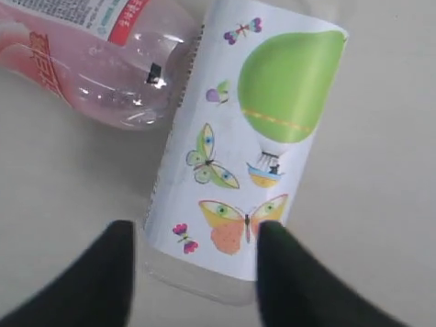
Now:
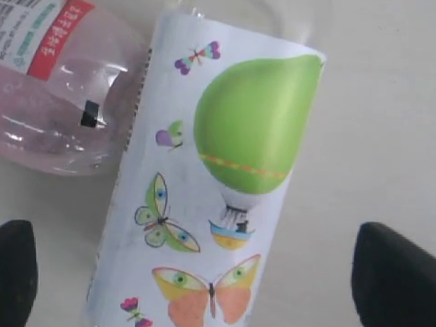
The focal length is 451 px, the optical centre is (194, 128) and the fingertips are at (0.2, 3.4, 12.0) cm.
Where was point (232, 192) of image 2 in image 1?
[267, 140]
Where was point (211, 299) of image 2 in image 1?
[246, 228]
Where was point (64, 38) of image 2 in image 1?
[137, 13]
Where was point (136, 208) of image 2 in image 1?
[187, 151]
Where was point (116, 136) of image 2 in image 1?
[170, 97]
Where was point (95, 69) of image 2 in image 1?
[159, 39]
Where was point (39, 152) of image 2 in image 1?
[110, 107]
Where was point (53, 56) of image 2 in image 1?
[128, 27]
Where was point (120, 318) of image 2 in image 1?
[172, 240]
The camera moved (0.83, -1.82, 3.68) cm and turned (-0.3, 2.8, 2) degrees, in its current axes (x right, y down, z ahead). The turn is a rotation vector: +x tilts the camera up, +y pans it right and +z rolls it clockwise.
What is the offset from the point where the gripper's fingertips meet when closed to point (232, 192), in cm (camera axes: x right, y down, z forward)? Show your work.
Match in image 1: (267, 140)
Lens distortion: small
With the camera's turn undone = (267, 140) rotated by (0.3, -2.8, -2) degrees = (245, 135)
Shift in y = 135 - 192 = -57 px
Pixels from centre = 135 - 128 = 7 px
Depth = (focal length * move down - pixels from centre * move ahead) / shift = (451 * (-1.82) - 7 * 3.68) / (-57) = (-820.82 - 25.76) / (-57) = -846.58 / (-57) = 14.9 cm
Right of the camera = (x - centre x) * depth / focal length = (232 - 194) * 14.9 / 451 = 1.3 cm
Down from the camera = (y - centre y) * depth / focal length = (192 - 128) * 14.9 / 451 = 2.1 cm
From the fingertips = (right, down, depth) - fingertips = (1.3, 2.1, 14.9) - (0.2, 3.4, 12.0) = (1.1, -1.3, 2.9) cm
If I closed now, would that point be between the fingertips? no
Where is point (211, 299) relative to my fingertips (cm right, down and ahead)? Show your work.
Match in image 1: (246, 228)
Lens distortion: small
With the camera's turn undone = (246, 228) rotated by (0.3, -2.8, -2) degrees = (227, 224)
Shift in y = 224 - 299 = -75 px
Pixels from centre = 224 - 128 = 96 px
Depth = (focal length * move down - pixels from centre * move ahead) / shift = (451 * (-1.82) - 96 * 3.68) / (-75) = (-820.82 - 353.28) / (-75) = -1174.1 / (-75) = 15.7 cm
Right of the camera = (x - centre x) * depth / focal length = (211 - 194) * 15.7 / 451 = 0.6 cm
Down from the camera = (y - centre y) * depth / focal length = (299 - 128) * 15.7 / 451 = 6.0 cm
From the fingertips = (right, down, depth) - fingertips = (0.6, 6.0, 15.7) - (0.2, 3.4, 12.0) = (0.4, 2.6, 3.7) cm
If I closed now, would that point be between the fingertips? no
